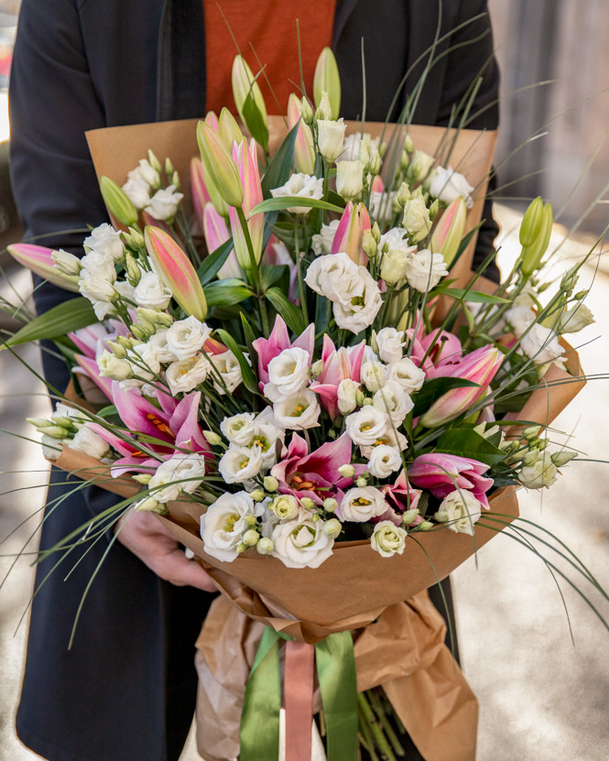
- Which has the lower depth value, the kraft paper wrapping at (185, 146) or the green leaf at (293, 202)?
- The green leaf is the nearer one.
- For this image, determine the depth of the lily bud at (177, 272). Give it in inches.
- Its depth is about 39.7 in.
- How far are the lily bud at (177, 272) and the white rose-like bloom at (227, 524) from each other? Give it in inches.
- Looks like 9.2 in.
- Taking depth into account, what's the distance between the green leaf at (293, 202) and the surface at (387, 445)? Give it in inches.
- Around 9.1 in, point to point.
